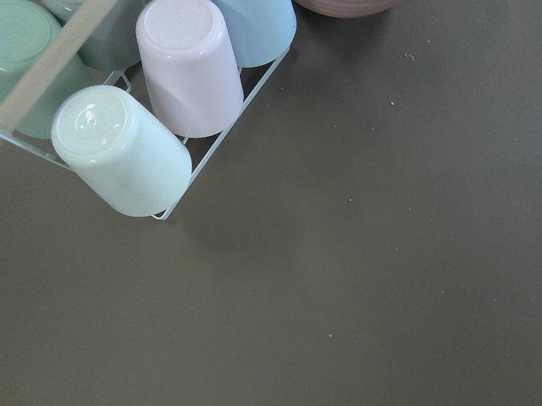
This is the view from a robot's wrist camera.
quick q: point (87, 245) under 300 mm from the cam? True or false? false
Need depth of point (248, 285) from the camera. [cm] roughly 38.6 cm
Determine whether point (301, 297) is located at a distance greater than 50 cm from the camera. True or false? false
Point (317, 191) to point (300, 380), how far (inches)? roughly 7.2 in
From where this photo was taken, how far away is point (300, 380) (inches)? roughly 14.8 in
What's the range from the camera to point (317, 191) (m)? roughly 0.397 m
